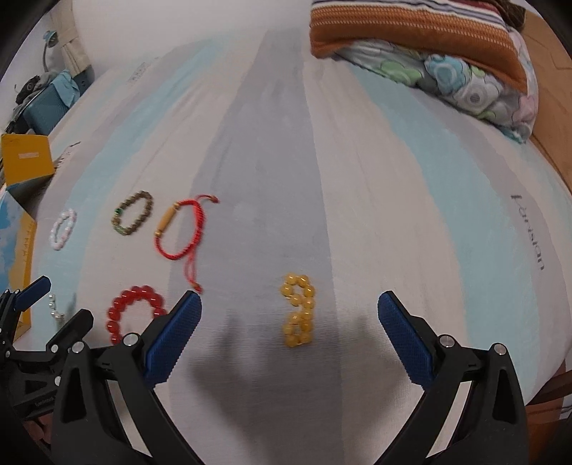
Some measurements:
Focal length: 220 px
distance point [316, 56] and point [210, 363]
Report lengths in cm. Looks like 75.4 cm.
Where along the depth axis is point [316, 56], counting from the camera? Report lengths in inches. The camera is 20.2 in from point [316, 56].
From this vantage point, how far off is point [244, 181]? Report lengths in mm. Roughly 229 mm.
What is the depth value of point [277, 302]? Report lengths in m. Estimated at 0.164 m.
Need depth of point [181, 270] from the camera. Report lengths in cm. I'd say 17.5 cm.
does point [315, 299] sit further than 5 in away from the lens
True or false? true
